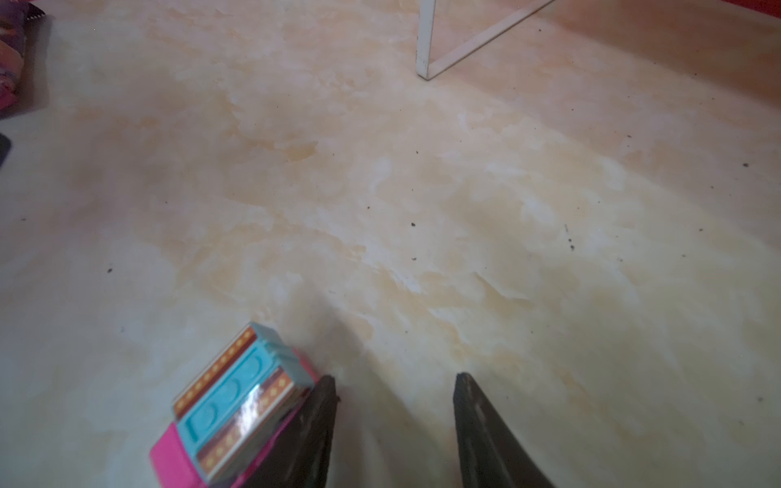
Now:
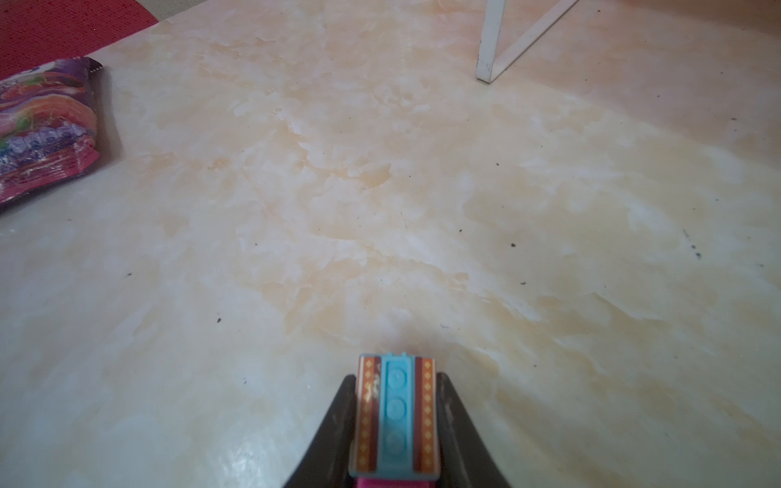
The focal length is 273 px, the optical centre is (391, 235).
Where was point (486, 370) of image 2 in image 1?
[361, 333]
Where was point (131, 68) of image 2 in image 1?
[77, 20]
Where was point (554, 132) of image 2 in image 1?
[474, 130]
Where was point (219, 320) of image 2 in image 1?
[109, 270]
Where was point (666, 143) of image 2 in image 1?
[569, 150]
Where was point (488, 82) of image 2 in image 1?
[427, 79]
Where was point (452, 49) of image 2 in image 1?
[402, 45]
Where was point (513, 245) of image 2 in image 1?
[413, 225]
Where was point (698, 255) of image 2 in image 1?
[572, 247]
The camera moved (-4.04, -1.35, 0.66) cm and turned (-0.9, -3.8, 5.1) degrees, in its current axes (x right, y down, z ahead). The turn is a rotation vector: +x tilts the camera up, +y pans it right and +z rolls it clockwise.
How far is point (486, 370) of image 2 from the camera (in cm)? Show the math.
Match in image 1: (361, 333)
Lens distortion: small, but non-square pixels can throw off triangulation
Estimated depth ≈ 11.1 cm
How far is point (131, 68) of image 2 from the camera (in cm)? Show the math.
Match in image 1: (77, 20)
Lens distortion: small, but non-square pixels can throw off triangulation
Estimated depth ≈ 27.6 cm
